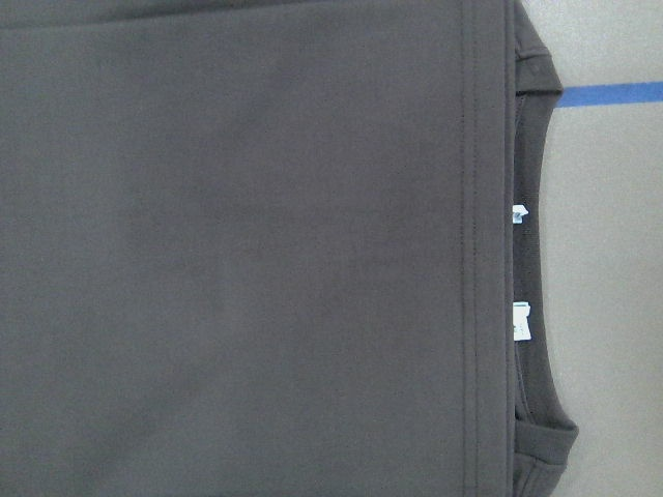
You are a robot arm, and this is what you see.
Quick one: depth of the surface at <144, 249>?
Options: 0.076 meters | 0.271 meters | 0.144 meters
0.271 meters
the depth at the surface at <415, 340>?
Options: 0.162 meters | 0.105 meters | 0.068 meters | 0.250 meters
0.250 meters
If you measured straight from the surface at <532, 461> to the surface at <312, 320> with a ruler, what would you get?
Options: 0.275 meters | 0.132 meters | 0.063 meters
0.132 meters
